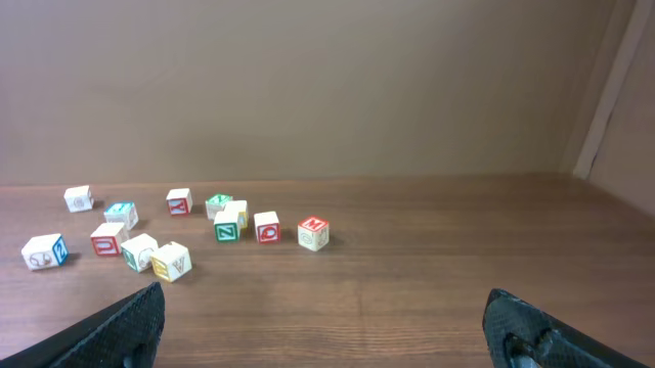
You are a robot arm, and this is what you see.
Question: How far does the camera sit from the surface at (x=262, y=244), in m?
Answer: Around 0.435m.

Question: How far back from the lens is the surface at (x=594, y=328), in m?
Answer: Depth: 0.309m.

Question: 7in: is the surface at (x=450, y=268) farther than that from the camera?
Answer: Yes

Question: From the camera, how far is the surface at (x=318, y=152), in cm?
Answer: 61.5cm or so.

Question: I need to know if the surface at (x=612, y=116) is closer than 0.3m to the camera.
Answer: No

